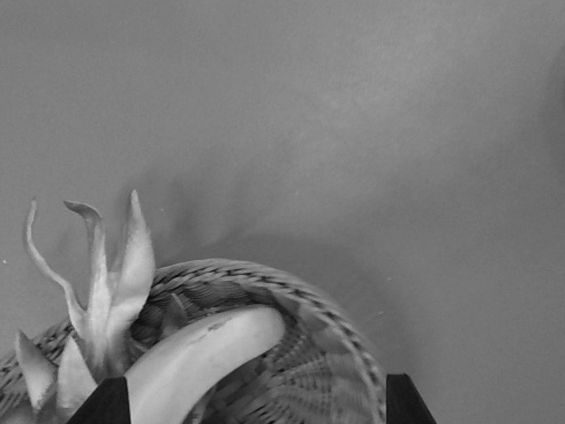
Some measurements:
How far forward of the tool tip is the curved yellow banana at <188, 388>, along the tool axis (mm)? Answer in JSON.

{"value_mm": 78}

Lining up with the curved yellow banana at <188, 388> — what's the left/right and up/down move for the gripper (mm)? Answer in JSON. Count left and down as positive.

{"left_mm": 43, "down_mm": 42}

